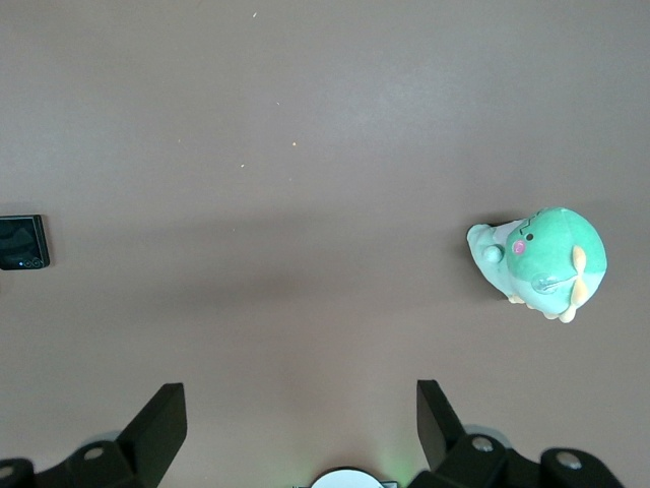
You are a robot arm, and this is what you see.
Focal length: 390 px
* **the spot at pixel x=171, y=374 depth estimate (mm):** 661
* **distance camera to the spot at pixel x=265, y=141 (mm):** 568
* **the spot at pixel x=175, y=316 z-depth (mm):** 636
